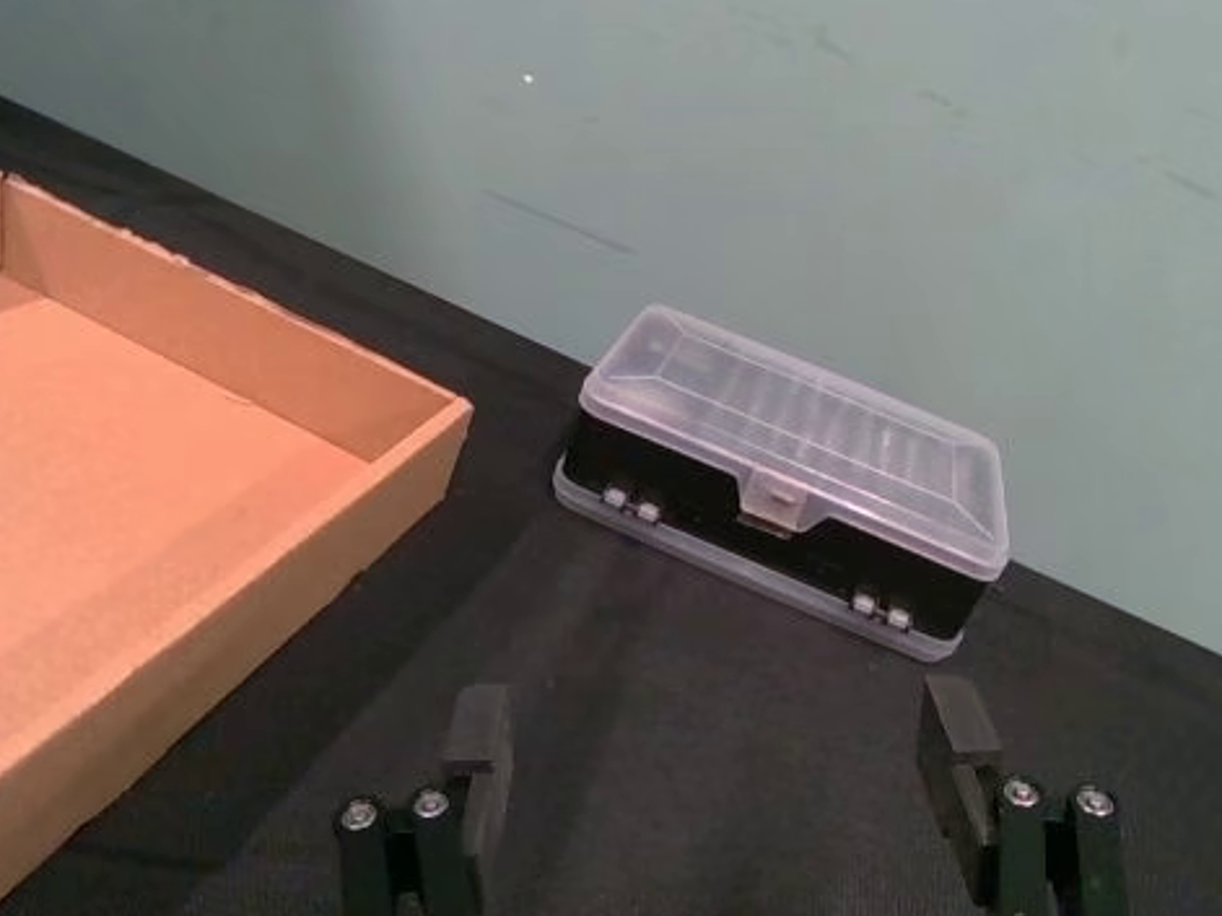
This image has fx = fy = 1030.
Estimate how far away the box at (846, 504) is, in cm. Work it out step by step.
Actual span ≈ 15.8 cm
Edge pixels: (583, 393), (1001, 569)
Apparent span = √((1001 − 583)² + (569 − 393)²) = 454 px
Depth = focal length × actual span / apparent span = 1030 × 15.8 / 454 = 35.8 cm
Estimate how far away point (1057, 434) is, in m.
0.684
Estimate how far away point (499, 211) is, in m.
0.765
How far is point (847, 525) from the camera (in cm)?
36.2
